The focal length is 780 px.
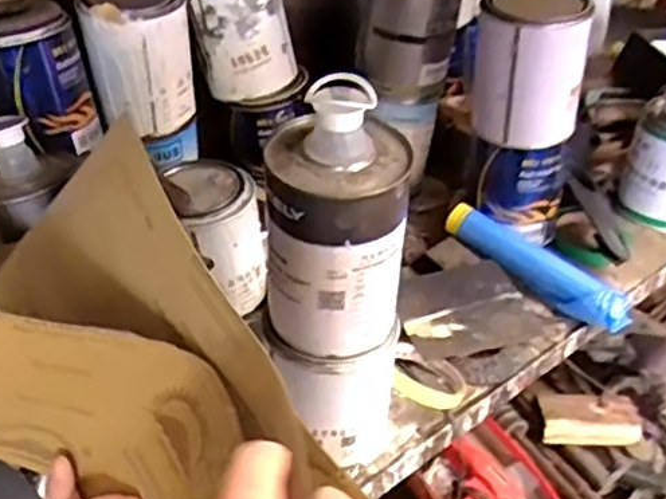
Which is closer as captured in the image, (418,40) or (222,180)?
(222,180)

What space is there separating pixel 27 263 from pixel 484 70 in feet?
1.78

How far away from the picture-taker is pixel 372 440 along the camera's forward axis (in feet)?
2.15

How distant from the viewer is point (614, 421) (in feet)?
4.06

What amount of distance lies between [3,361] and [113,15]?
0.50m

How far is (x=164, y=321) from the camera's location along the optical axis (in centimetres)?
34.4

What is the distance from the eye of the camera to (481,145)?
87.2cm

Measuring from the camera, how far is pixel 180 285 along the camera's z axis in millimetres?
333

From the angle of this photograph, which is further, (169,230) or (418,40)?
(418,40)

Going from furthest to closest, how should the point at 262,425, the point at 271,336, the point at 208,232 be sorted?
the point at 208,232 > the point at 271,336 > the point at 262,425

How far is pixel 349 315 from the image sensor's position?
0.55 meters

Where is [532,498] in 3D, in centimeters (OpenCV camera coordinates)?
(27.9, 34.9, 107.3)

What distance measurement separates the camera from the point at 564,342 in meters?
0.80

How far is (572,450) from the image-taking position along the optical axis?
4.026 feet

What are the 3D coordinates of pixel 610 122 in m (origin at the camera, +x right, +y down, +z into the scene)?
(0.378, -0.172, 1.077)

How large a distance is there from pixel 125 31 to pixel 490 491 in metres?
0.74

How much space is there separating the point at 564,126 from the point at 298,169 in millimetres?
406

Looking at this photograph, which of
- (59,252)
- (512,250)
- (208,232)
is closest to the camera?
(59,252)

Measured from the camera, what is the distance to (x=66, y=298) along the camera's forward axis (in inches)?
15.01

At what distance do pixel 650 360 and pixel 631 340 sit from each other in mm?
51

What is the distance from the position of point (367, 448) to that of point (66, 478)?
319 mm

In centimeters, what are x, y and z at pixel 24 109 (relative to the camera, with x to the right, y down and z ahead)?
(-29.2, -13.2, 74.4)

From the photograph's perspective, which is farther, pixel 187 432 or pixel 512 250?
pixel 512 250
